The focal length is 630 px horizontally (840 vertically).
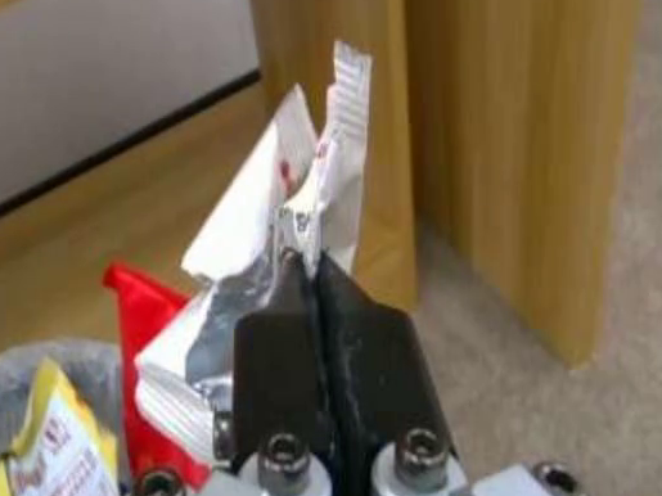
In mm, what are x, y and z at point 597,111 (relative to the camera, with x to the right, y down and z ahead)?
(228, -89, 581)

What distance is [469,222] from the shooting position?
0.808 m

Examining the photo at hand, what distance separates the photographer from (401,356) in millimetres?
118

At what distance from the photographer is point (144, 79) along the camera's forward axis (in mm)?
1025

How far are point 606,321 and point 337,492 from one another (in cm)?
70.5

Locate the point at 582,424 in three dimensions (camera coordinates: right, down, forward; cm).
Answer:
(25.1, 13.5, 65.8)

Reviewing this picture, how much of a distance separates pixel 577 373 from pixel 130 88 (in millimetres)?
738

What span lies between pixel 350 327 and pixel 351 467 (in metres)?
0.027

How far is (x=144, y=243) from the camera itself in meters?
0.786

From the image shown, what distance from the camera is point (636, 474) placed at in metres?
0.614

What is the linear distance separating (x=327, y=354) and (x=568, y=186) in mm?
566

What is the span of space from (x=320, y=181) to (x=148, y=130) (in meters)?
0.973

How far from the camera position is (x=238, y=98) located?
0.988 meters

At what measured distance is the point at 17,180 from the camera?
966 mm

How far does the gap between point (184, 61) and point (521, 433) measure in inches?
27.65

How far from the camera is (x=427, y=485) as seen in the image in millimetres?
92

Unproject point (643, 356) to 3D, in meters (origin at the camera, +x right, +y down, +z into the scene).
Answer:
(0.326, 0.087, 0.700)

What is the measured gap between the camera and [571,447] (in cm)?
64.2
